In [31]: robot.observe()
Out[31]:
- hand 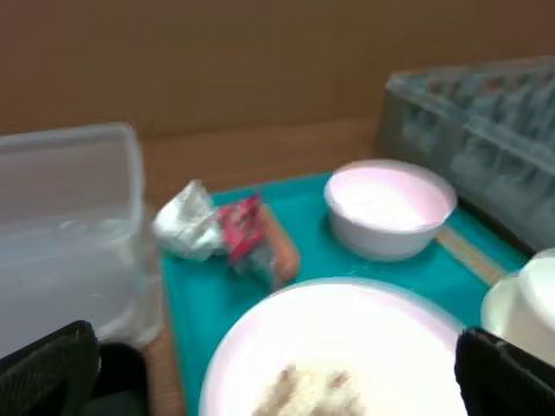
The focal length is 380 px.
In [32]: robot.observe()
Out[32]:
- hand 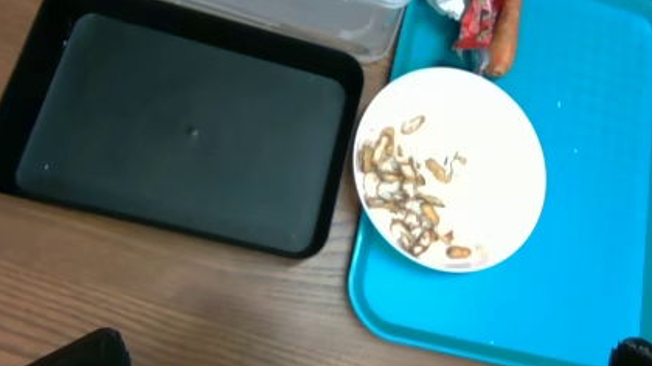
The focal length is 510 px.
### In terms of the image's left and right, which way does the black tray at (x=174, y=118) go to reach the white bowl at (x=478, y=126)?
Right.

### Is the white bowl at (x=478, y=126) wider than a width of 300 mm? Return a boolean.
False

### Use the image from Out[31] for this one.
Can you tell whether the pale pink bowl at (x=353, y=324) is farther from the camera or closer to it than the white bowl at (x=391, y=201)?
Closer.

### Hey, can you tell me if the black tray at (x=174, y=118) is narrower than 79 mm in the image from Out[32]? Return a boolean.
False

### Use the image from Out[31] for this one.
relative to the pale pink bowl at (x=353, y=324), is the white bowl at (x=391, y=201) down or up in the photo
Up.

